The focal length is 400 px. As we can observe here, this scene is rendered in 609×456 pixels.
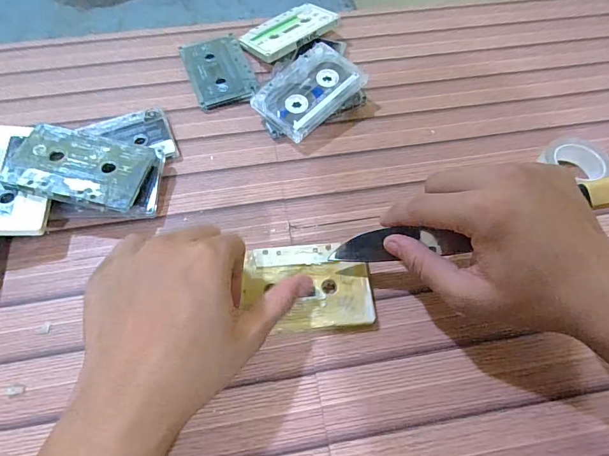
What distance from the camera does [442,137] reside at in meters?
0.382

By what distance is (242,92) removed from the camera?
0.405 m

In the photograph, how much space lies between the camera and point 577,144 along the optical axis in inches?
13.59

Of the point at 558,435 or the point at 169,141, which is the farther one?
the point at 169,141

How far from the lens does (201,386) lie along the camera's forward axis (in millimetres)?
208

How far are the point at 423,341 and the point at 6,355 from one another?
0.945 ft

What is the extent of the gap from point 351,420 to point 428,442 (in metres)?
0.048

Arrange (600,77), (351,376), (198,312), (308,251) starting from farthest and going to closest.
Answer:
(600,77) → (308,251) → (351,376) → (198,312)

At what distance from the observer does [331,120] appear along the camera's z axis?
39.2 cm

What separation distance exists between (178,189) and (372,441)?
0.248 meters

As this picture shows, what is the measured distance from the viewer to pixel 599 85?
16.63 inches

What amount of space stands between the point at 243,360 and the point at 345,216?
151 mm

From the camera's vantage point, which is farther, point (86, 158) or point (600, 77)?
point (600, 77)

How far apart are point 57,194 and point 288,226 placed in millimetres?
178

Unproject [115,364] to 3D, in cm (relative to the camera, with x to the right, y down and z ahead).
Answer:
(-9.3, 6.7, 19.5)

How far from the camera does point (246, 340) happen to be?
230mm

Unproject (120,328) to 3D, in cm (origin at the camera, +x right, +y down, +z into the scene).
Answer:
(-9.3, 5.1, 20.3)

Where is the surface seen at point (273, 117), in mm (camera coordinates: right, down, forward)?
(-29, -104, 374)

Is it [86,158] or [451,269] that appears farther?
[86,158]

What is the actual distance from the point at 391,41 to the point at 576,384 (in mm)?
382

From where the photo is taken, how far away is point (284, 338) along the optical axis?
0.276 metres

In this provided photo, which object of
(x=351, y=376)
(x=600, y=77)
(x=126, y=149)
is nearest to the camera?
(x=351, y=376)

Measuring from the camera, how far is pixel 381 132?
0.387 meters
